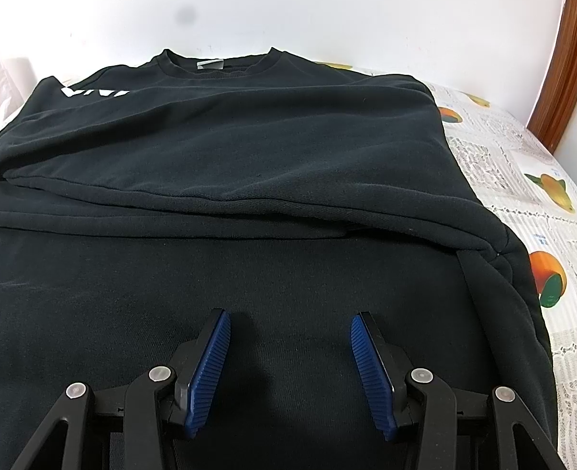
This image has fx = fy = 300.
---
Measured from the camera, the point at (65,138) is 8.1in away.
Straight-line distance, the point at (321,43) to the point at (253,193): 13.5in.
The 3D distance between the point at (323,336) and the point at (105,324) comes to 4.6in.
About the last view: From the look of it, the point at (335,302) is 5.6in from the camera.
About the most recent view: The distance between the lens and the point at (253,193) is 6.0in.
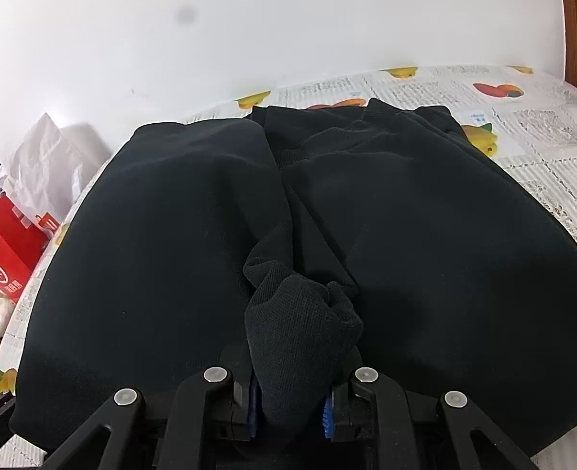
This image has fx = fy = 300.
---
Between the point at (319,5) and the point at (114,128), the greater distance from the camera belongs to the point at (114,128).
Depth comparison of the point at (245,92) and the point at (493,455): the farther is the point at (245,92).
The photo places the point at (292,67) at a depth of 16.4in.
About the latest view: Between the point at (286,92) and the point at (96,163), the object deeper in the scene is the point at (96,163).
